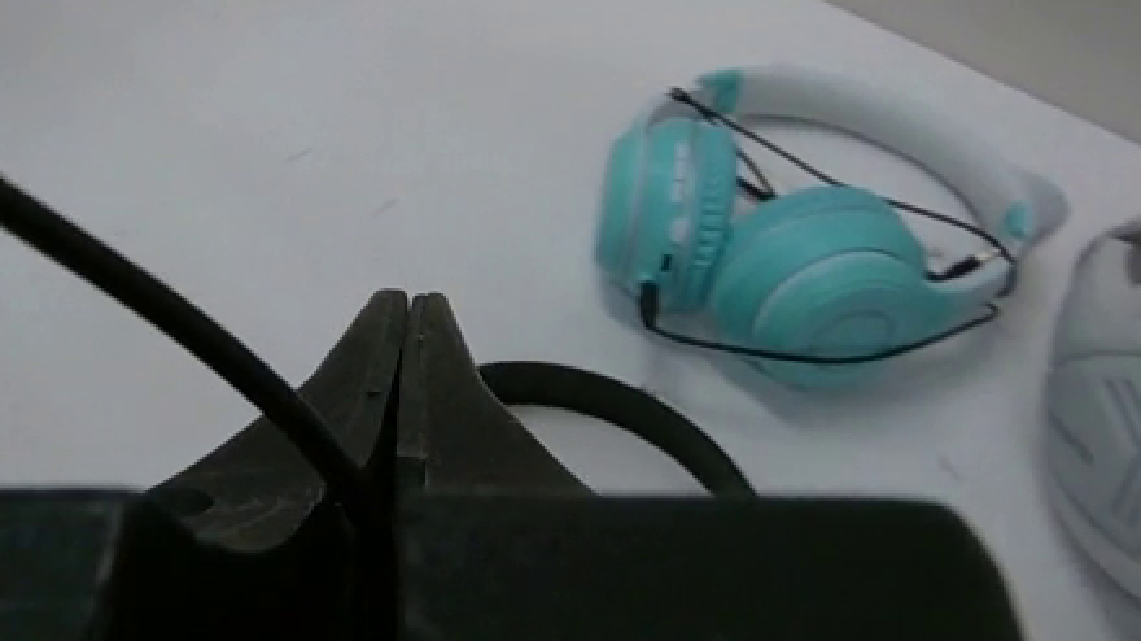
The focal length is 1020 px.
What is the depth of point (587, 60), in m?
0.60
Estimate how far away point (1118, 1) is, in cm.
49.7
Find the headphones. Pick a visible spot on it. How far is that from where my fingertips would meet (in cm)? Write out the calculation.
Where the fingertips would meet: pixel (407, 318), depth: about 14.9 cm
Headphones: pixel (815, 284), depth: about 38.3 cm
Ahead = object depth - fingertip depth = 38.3 - 14.9 = 23.4 cm
Right of the fingertips: about 14.4 cm
Down from the fingertips: about 1.7 cm
Total distance = sqrt(ahead^2 + right^2 + down^2) = sqrt(23.4^2 + 14.4^2 + 1.7^2) = 27.5 cm
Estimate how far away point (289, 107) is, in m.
0.58
